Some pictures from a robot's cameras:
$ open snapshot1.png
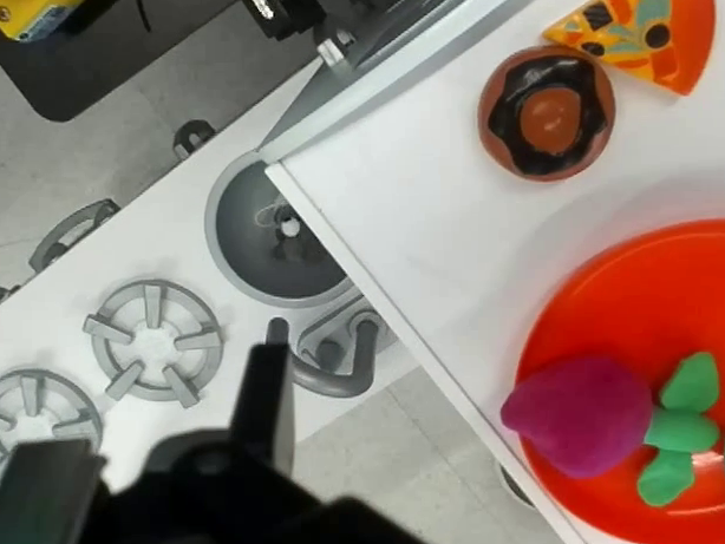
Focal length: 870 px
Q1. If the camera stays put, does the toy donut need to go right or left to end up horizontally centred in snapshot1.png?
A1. Left

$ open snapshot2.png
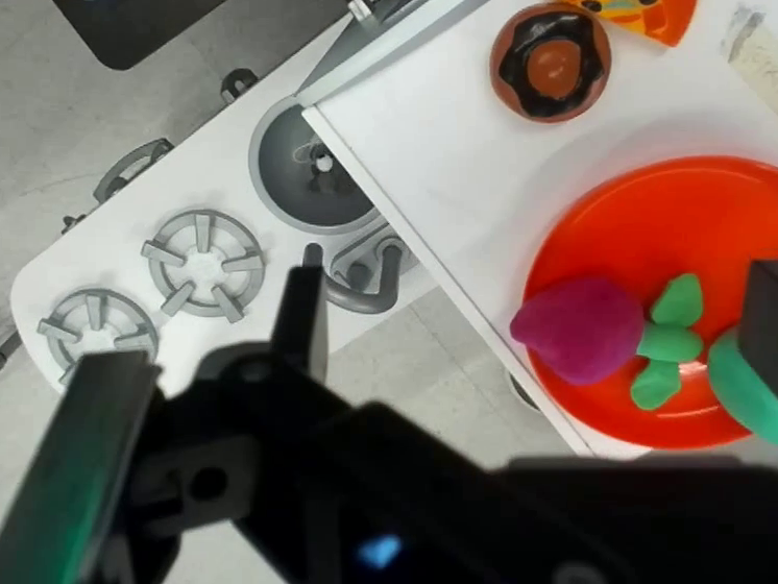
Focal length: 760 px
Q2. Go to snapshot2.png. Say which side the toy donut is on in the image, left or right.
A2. Right

